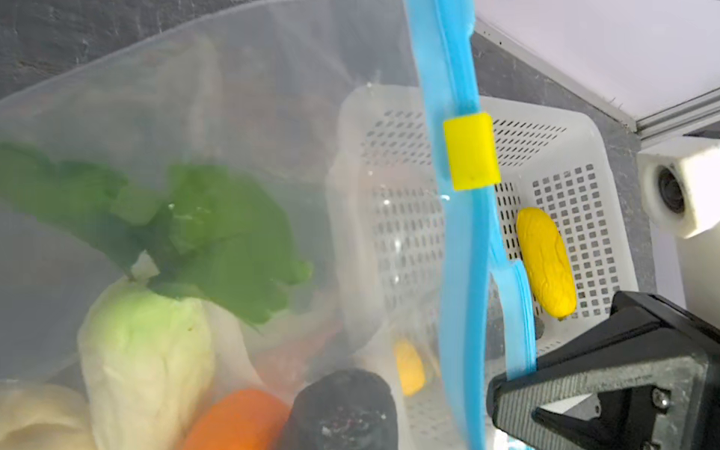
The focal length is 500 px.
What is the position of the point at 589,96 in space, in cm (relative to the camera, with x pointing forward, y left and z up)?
(75.7, -37.3, 19.6)

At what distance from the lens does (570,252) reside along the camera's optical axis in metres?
0.558

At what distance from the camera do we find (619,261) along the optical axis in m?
0.518

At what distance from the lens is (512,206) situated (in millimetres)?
580

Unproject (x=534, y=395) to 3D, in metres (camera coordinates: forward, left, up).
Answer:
(0.185, -0.068, -0.062)

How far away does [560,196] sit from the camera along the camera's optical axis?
56.3 centimetres

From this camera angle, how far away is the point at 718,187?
160 millimetres

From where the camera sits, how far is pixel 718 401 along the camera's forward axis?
167mm

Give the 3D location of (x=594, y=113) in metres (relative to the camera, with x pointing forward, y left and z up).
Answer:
(0.747, -0.376, 0.167)

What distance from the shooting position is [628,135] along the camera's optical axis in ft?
2.652

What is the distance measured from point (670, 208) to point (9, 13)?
0.398 m

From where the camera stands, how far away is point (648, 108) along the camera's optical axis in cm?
81.0

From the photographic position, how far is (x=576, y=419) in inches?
8.00

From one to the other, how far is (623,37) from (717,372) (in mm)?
616
